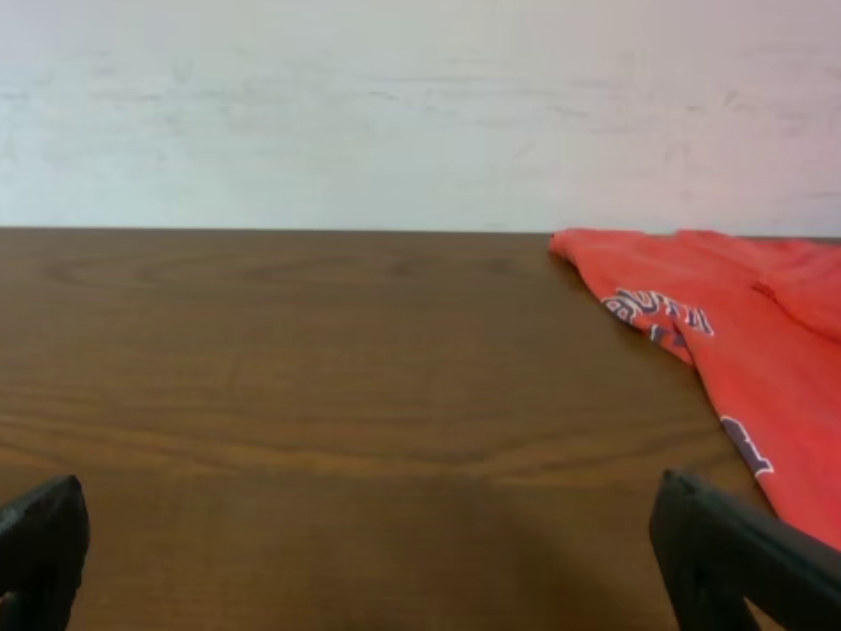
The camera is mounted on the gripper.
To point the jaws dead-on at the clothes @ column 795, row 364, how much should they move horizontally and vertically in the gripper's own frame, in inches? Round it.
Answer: Right: 12 in, down: 5 in.
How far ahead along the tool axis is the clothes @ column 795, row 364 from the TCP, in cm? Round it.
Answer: 27 cm.
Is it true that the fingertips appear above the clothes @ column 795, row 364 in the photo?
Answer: No.
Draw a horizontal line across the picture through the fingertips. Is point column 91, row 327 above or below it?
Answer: Above.
